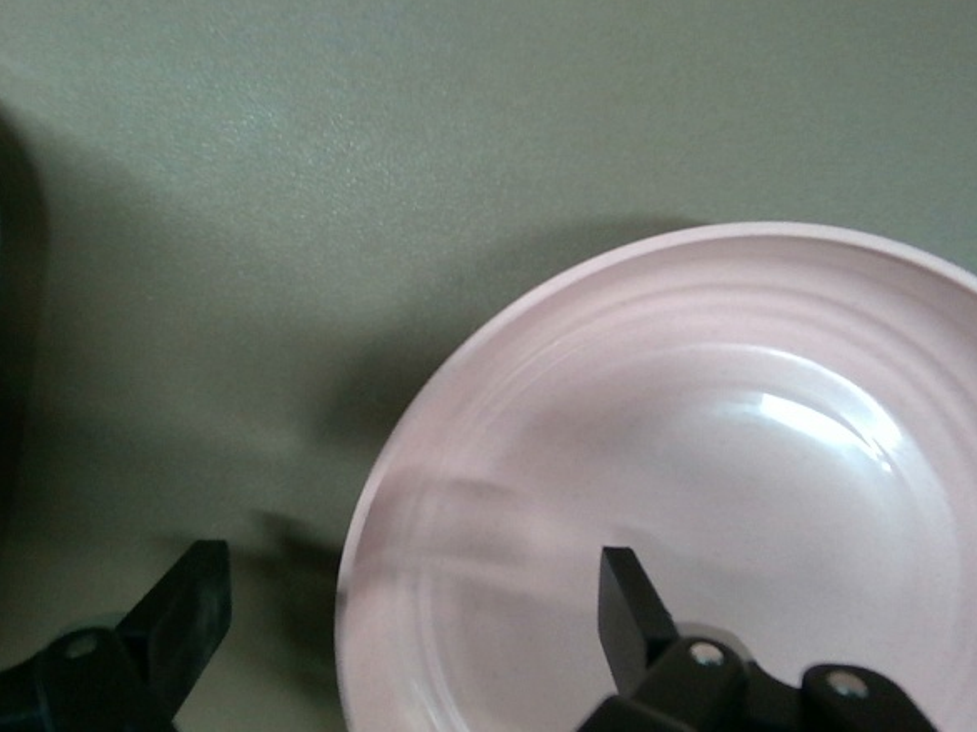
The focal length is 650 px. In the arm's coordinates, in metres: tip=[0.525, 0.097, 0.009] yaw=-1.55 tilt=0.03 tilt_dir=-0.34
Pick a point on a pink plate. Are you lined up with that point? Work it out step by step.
Pink plate: at (701, 467)
Going straight down, the gripper lands at: (415, 578)
Offset right in the picture ~ 0.077 m
Offset up in the picture ~ 0.026 m
Picture right, in the arm's axes = (cos(yaw), sin(yaw)) = (cos(-1.55), sin(-1.55)) = (0.021, -1.000)
Picture up, in the arm's axes = (-sin(yaw), cos(yaw)) = (1.000, 0.021)
Move = offset right * picture right + offset up * picture up = 0.077 * (0.021, -1.000) + 0.026 * (1.000, 0.021) = (0.028, -0.076) m
New position = tip + move = (0.525, 0.097) + (0.028, -0.076) = (0.553, 0.021) m
Length of the move = sqrt(0.028**2 + (-0.076)**2) = 0.081 m
Lined up (within 0.02 m)? 0.081 >= 0.02, so no
